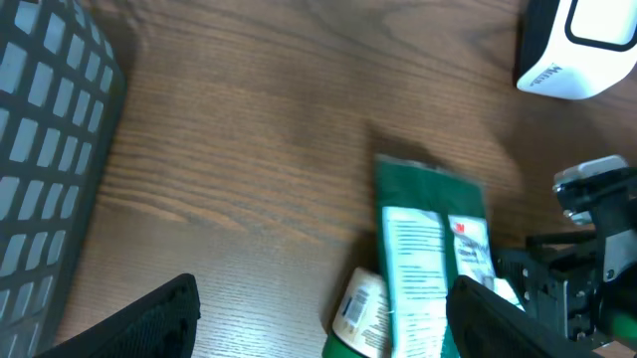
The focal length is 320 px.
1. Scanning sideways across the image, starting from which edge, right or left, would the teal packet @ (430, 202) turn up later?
Left.
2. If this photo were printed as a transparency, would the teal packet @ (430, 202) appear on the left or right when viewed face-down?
Left.
